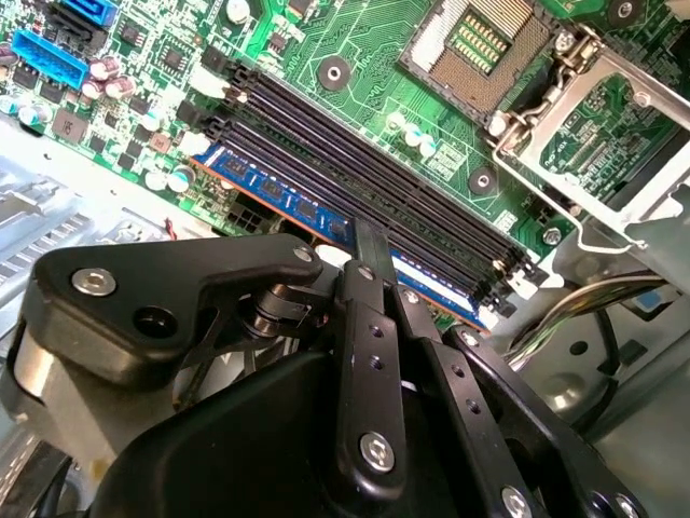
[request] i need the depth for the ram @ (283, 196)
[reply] 16.4 cm.
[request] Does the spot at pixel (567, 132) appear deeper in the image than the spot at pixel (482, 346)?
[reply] Yes.
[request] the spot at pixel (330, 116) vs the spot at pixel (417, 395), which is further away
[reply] The spot at pixel (330, 116).
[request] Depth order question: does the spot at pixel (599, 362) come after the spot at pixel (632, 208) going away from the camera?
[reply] Yes.
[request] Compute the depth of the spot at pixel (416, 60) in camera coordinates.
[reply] 15.5 cm.
